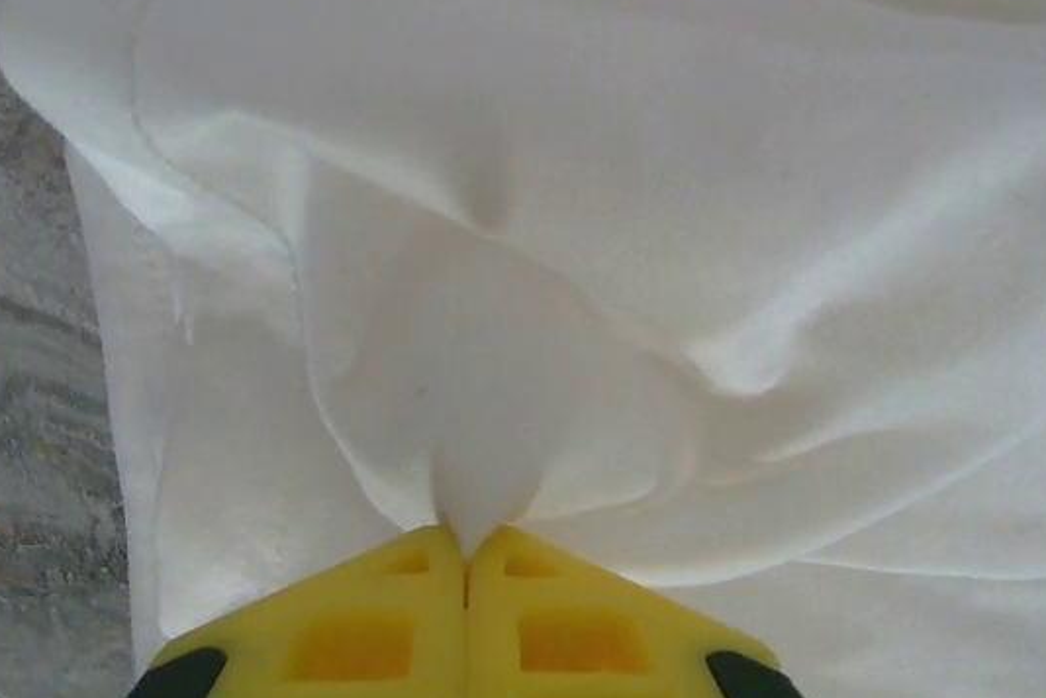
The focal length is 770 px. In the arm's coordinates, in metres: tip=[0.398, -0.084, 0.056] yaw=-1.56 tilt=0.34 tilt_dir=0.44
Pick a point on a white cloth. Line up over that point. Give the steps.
White cloth: at (586, 179)
Where the gripper would land: (498, 456)
Offset right in the picture ≈ 0.015 m
Offset up in the picture ≈ 0.047 m
Picture right, in the arm's axes = (cos(yaw), sin(yaw)) = (cos(-1.56), sin(-1.56)) = (0.011, -1.000)
Picture up, in the arm's axes = (-sin(yaw), cos(yaw)) = (1.000, 0.011)
Move = offset right · picture right + offset up · picture up = 0.015 · (0.011, -1.000) + 0.047 · (1.000, 0.011) = (0.047, -0.014) m
Goal = tip + move = (0.398, -0.084) + (0.047, -0.014) = (0.445, -0.098) m
Distance to move = √(0.047² + (-0.014)²) = 0.049 m
Already lined up (within 0.02 m)? 0.049 ≥ 0.02, so no
